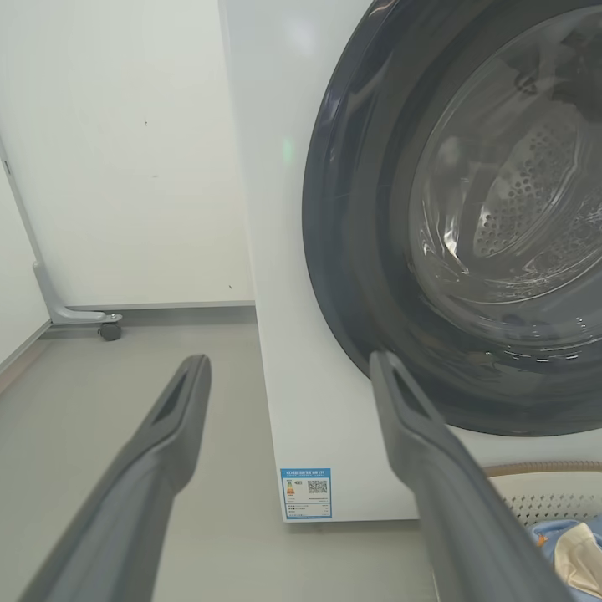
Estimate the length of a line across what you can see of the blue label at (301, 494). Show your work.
True size: about 6.2 cm
Endpoints: (283, 495), (330, 493)
Apparent size = sqrt((330 - 283)^2 + (495 - 493)^2) = 47 px
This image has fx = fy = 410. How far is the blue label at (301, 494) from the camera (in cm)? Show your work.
Depth = focal length * true size / apparent size = 410 * 6.2 / 47 = 54.1 cm
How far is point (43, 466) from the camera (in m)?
0.711
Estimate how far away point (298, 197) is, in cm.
33.9
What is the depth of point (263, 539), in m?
0.571
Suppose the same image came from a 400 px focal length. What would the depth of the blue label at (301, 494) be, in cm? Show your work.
Depth = focal length * true size / apparent size = 400 * 6.2 / 47 = 52.8 cm
